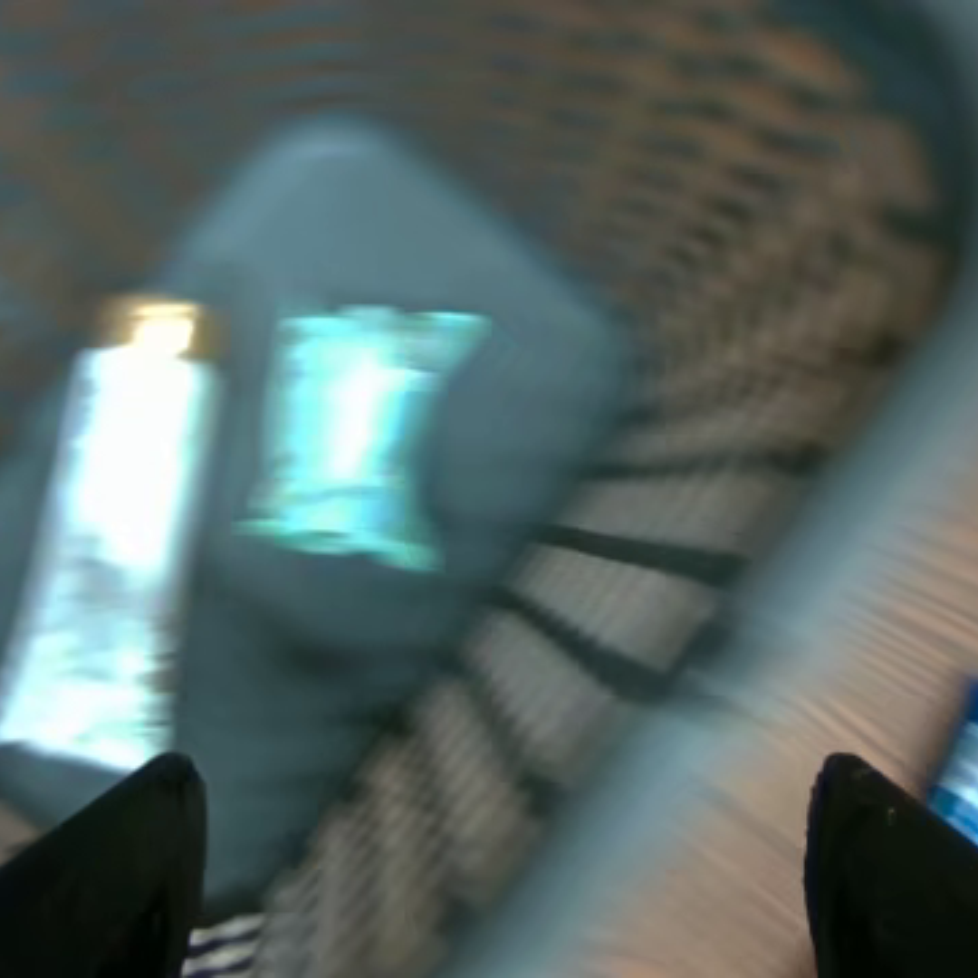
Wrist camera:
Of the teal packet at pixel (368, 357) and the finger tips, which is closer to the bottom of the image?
the finger tips
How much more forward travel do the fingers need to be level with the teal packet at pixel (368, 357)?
12.2 inches
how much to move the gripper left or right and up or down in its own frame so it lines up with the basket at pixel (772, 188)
right: 3.4 inches, up: 1.4 inches
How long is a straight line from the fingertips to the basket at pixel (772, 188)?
9.3 inches
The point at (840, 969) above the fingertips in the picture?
no
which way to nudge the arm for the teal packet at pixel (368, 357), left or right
left
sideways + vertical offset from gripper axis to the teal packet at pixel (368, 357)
left: 2.2 inches, down: 1.9 inches
